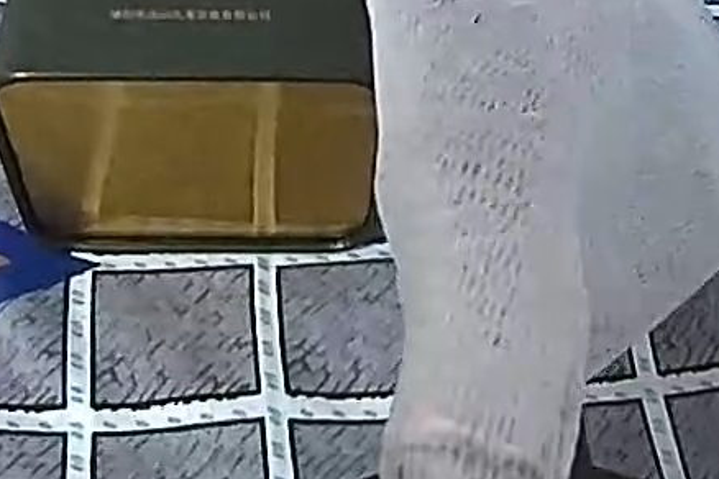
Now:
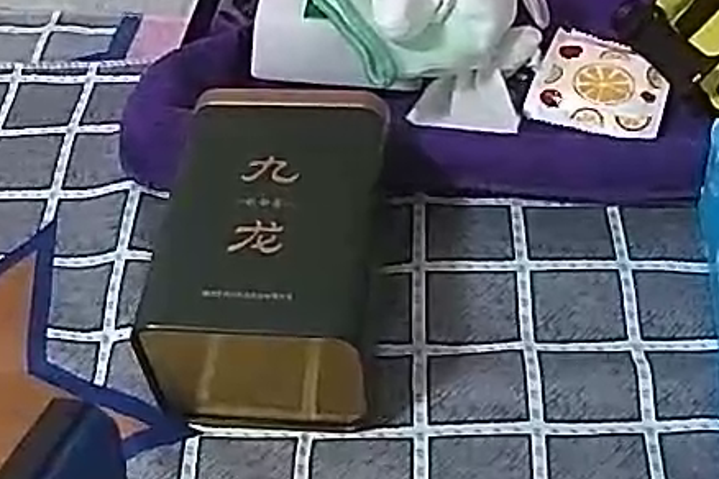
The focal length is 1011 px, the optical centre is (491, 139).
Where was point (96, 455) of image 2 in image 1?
on the gripper
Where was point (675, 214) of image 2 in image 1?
out of view
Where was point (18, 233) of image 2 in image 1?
out of view
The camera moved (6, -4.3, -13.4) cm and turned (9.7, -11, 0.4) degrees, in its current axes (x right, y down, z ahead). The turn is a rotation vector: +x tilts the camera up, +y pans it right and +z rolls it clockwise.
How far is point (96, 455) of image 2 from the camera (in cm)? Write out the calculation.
Match in image 1: it moves with the camera, so can't triangulate
Depth ≈ 10.1 cm
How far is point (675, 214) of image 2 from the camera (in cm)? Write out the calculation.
Match in image 1: out of view, so can't triangulate
Depth ≈ 44.6 cm
